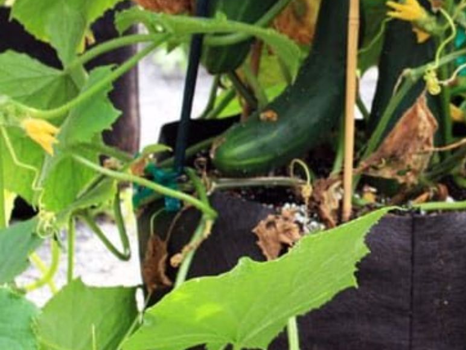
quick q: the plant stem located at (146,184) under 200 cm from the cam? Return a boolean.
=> True
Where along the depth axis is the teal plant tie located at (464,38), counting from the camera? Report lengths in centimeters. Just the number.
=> 140.9
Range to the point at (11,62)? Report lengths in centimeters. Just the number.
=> 139.9
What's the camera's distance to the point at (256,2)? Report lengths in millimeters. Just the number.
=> 1390
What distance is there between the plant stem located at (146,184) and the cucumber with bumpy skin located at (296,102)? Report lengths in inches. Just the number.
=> 5.7
